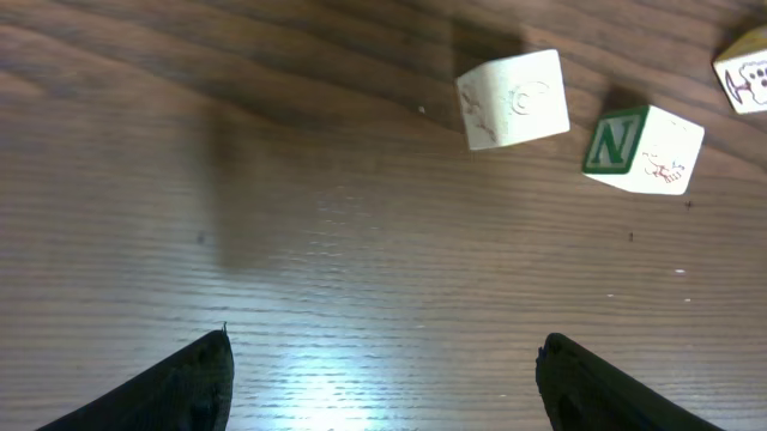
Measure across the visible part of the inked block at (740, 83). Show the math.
True size ≈ 3.6 cm
Endpoints: (740, 38), (740, 113)
Size in pixels = 113 − 38 = 75 px
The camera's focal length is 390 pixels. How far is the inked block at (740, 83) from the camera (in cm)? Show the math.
Depth = focal length × true size ÷ size in pixels = 390 × 3.6 ÷ 75 = 18.7 cm
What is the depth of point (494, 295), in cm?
18.2
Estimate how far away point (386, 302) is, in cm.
17.1
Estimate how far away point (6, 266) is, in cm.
13.7
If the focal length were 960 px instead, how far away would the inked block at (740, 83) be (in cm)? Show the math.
Depth = focal length × true size ÷ size in pixels = 960 × 3.6 ÷ 75 = 46.1 cm
